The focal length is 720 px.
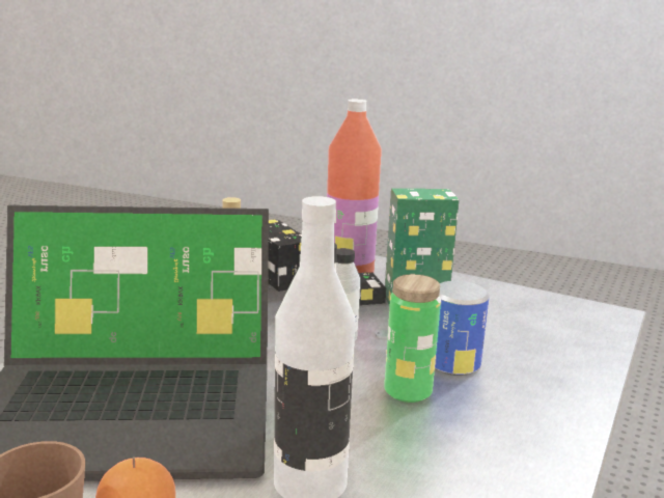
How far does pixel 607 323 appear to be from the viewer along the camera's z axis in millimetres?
1143

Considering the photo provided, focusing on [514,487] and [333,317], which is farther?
[514,487]

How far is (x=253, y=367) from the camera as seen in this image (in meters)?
0.94

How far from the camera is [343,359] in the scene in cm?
67.5

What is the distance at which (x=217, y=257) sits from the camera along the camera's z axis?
0.95 metres

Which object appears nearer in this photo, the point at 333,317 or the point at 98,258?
the point at 333,317

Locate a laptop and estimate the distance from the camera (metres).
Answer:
(138, 336), 0.943 metres

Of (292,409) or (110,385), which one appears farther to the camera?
(110,385)

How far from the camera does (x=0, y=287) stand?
267.5cm

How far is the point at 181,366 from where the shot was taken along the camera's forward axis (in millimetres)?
941

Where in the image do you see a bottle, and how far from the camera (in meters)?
(313, 367), 0.664 meters

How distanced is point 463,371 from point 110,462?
0.46 meters

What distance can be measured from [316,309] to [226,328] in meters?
0.33

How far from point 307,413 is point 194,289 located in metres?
0.33

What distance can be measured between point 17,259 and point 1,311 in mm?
1724

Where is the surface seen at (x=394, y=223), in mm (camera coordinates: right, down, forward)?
(97, -39, 1125)

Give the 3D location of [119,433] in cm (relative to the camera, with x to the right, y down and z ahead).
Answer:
(-23.4, 20.3, 79.8)

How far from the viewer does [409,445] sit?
32.11 inches

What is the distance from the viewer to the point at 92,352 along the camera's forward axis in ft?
3.08

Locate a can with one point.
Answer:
(461,328)
